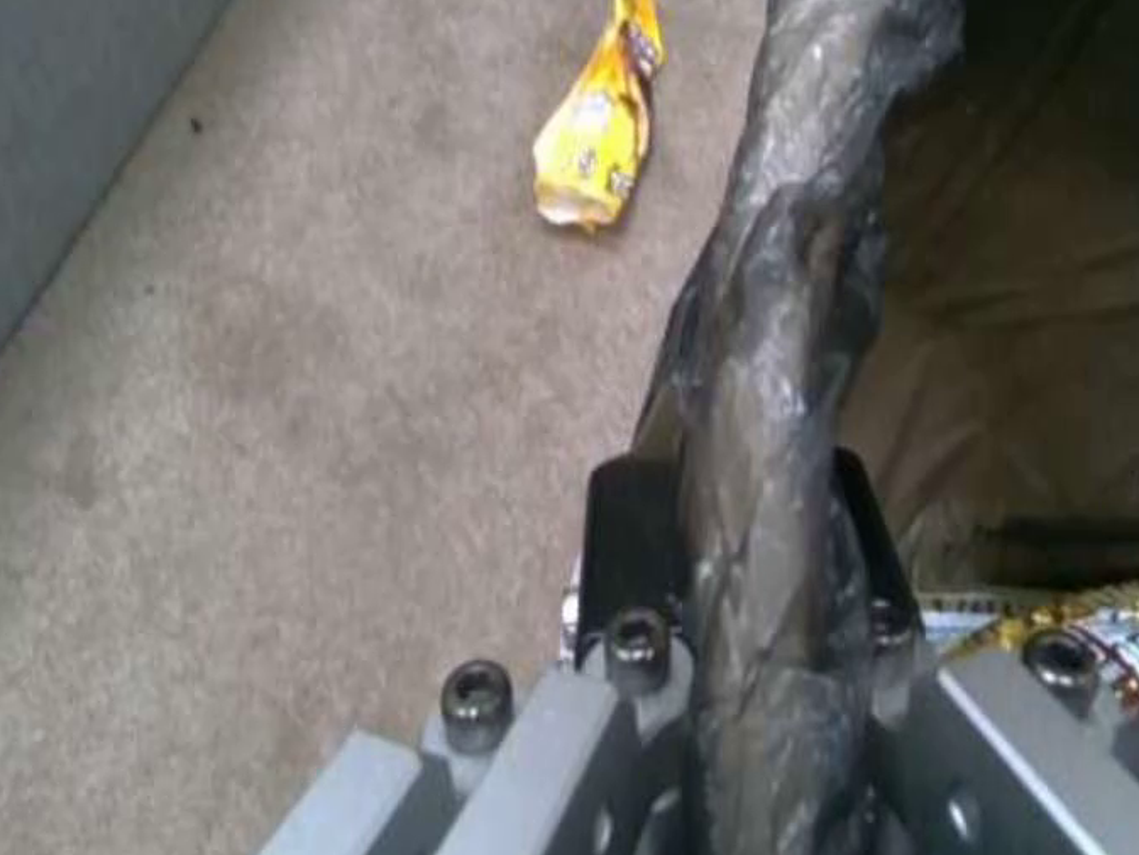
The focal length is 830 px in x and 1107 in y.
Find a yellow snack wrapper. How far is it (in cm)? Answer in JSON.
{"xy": [593, 137], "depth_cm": 62.6}
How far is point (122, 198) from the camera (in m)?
0.577
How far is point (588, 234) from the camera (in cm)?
60.5
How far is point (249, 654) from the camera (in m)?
0.455
